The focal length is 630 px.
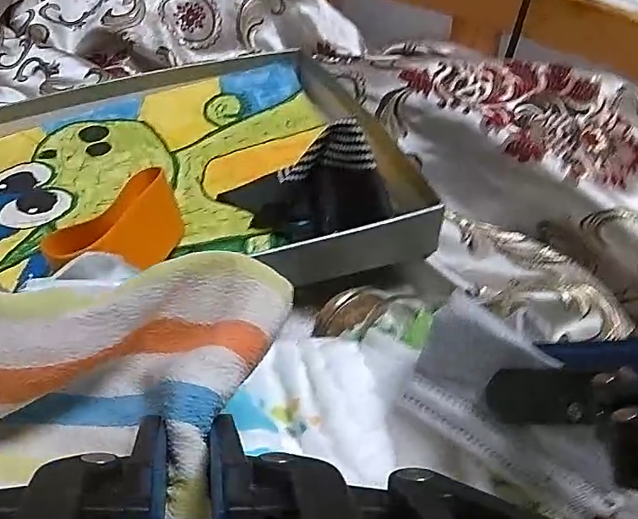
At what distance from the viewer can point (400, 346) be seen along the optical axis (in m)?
0.259

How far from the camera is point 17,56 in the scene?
2.176 feet

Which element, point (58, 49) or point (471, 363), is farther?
point (58, 49)

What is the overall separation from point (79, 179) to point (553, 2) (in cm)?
44.0

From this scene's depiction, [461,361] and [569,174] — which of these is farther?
[569,174]

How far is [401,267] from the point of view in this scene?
1.250 ft

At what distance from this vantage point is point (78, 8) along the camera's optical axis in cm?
71.7

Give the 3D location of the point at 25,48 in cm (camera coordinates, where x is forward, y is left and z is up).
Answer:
(66.2, 33.7, 25.6)

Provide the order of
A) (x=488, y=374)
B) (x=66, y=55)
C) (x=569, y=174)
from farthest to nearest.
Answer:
(x=66, y=55)
(x=569, y=174)
(x=488, y=374)

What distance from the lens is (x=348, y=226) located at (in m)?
0.384

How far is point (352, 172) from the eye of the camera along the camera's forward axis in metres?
0.371

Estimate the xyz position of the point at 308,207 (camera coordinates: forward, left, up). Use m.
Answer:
(0.393, 0.007, 0.032)

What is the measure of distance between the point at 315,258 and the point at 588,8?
36.2cm

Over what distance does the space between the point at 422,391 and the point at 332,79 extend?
0.342m

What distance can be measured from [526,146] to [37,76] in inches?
20.39

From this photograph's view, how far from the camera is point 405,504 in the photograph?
3.51 inches

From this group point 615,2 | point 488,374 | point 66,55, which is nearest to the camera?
point 488,374

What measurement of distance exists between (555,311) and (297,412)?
189 millimetres

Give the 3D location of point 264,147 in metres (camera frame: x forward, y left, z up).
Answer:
(0.480, 0.041, 0.086)

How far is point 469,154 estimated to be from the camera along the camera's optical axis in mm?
450

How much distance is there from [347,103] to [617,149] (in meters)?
0.214

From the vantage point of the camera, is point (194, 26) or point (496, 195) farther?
point (194, 26)

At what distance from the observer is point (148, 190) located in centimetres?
35.7
